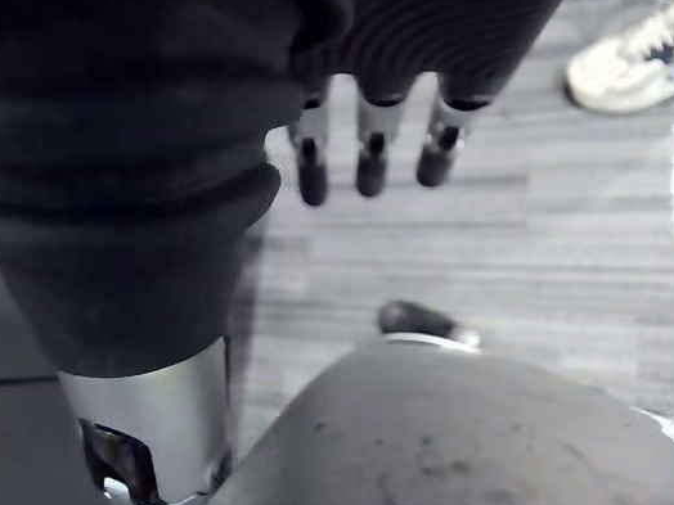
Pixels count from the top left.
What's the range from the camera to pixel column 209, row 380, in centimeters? Looks like 7.4cm.
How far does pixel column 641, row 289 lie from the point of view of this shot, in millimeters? Around 472mm.
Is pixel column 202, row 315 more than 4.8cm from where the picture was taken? yes
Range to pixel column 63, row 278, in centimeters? That's 5.3cm.
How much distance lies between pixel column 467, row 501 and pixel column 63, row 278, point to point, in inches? approx 3.5in
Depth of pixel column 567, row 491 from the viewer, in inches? Its depth is about 3.6in.
